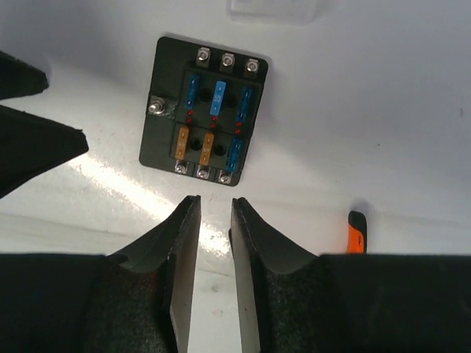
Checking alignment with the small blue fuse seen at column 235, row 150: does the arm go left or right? Right
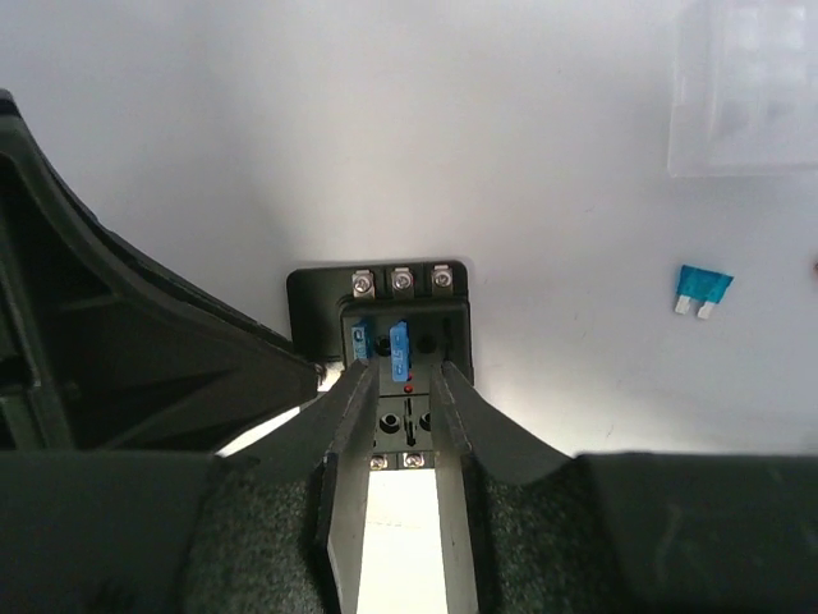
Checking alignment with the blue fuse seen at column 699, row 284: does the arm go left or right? Right
